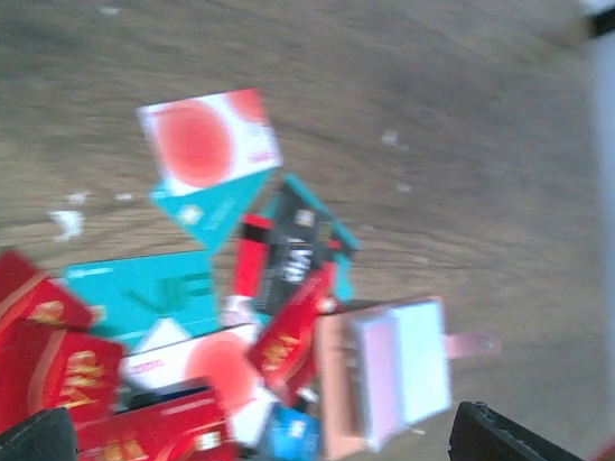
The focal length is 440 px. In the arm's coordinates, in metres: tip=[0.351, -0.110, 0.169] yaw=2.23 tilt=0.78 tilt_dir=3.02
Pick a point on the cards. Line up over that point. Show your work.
Cards: pixel (156, 438)
Spot straight below the gripper: (93, 365)
Offset right in the picture ≈ 0.033 m
Offset up in the picture ≈ -0.041 m
Picture right, in the arm's axes = (cos(yaw), sin(yaw)) = (cos(2.23), sin(2.23)) = (-0.612, 0.790)
Picture up, in the arm's axes = (-sin(yaw), cos(yaw)) = (-0.790, -0.612)
Move = offset right × picture right + offset up × picture up = 0.033 × (-0.612, 0.790) + (-0.041) × (-0.790, -0.612) = (0.012, 0.051) m
New position = tip + move = (0.351, -0.110) + (0.012, 0.051) = (0.363, -0.059) m
Distance to move = √(0.012² + 0.051²) = 0.052 m
Lined up to begin with (within 0.02 m)? 0.052 ≥ 0.02, so no
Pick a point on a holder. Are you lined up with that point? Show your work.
Holder: pixel (391, 376)
Spot straight below the gripper: (93, 365)
Offset right in the picture ≈ 0.223 m
Offset up in the picture ≈ -0.025 m
Picture right, in the arm's axes = (cos(yaw), sin(yaw)) = (cos(2.23), sin(2.23)) = (-0.612, 0.790)
Picture up, in the arm's axes = (-sin(yaw), cos(yaw)) = (-0.790, -0.612)
Move = offset right × picture right + offset up × picture up = 0.223 × (-0.612, 0.790) + (-0.025) × (-0.790, -0.612) = (-0.117, 0.191) m
New position = tip + move = (0.351, -0.110) + (-0.117, 0.191) = (0.234, 0.081) m
Distance to move = √((-0.117)² + 0.191²) = 0.224 m
Lined up (within 0.02 m)? 0.224 ≥ 0.02, so no
